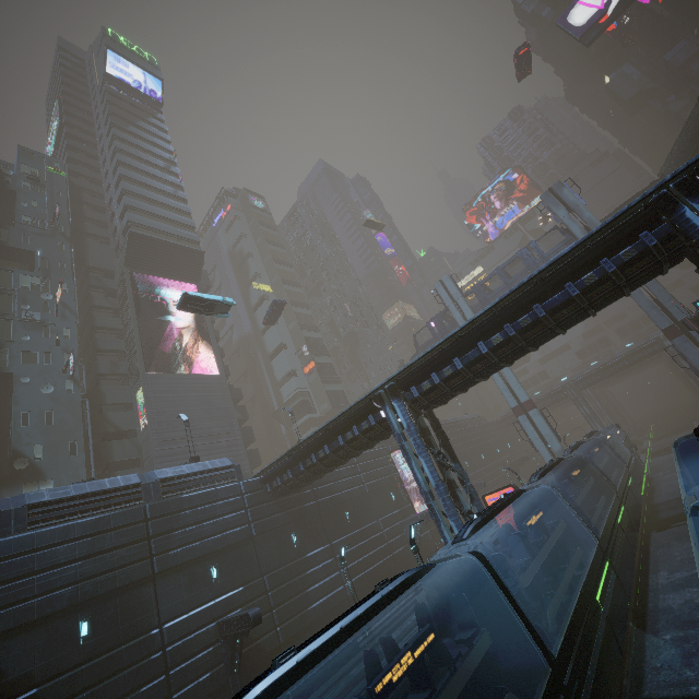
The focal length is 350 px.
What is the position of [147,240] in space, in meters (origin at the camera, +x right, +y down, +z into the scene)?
(-24.76, -13.35, 42.94)

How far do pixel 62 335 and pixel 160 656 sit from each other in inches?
1196

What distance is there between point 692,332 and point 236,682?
39.1 m

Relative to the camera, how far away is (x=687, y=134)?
99.1 ft

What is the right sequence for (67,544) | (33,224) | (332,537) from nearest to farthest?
(67,544) < (332,537) < (33,224)

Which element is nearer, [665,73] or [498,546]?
[498,546]

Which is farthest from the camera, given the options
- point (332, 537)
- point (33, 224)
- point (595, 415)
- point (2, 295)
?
point (595, 415)

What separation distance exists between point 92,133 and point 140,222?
27.5 m

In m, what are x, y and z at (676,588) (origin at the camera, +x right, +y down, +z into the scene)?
(14.35, 10.47, 15.34)

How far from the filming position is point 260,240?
78.6m

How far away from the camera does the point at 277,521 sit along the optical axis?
80.3ft

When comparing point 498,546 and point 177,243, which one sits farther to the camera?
point 177,243

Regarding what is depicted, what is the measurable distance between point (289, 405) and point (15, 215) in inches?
1740

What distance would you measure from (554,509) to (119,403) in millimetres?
38313

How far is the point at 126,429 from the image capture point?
34.6 meters

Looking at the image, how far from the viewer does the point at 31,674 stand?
46.2 ft

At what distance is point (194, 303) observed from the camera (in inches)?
1040

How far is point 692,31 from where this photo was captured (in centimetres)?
5122

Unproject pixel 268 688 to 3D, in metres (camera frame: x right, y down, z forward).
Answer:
(-1.21, 5.06, 5.22)

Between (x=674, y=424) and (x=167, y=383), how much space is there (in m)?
85.9

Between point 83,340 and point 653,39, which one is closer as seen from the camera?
point 83,340

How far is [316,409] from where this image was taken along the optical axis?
205ft

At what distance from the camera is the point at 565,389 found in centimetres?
5634
